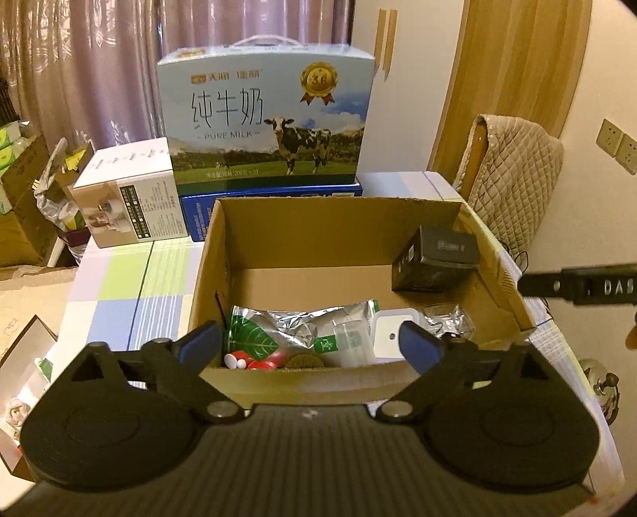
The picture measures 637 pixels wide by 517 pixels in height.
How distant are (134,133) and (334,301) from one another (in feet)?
4.62

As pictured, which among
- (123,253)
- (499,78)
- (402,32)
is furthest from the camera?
(402,32)

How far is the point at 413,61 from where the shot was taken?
66.3 centimetres

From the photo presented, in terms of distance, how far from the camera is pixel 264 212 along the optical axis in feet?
1.19

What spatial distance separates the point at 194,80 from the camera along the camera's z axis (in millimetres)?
294

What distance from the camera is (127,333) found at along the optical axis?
13.45 inches

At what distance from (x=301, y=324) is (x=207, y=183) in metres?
0.24

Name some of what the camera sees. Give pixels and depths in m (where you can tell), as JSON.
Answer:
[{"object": "milk carton case", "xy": [266, 119], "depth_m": 0.354}, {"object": "white product box", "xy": [127, 191], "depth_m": 0.382}, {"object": "blue box", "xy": [205, 206]}, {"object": "black shaver box", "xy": [438, 258], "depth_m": 0.324}, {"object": "silver foil bag", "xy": [294, 329], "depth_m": 0.333}, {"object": "clear packet", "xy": [446, 318]}]

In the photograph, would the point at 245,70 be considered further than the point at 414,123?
No

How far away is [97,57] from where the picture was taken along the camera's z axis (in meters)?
0.88

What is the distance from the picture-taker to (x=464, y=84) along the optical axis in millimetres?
534

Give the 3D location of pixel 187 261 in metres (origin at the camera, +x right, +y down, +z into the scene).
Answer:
(-0.194, 0.014, 0.441)

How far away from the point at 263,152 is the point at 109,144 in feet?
4.45

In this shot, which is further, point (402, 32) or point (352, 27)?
point (352, 27)

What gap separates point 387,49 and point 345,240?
0.74m

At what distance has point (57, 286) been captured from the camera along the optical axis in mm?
678

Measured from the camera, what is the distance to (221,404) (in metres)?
0.06

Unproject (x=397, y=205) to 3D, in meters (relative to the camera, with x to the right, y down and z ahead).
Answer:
(0.111, -0.061, 0.371)
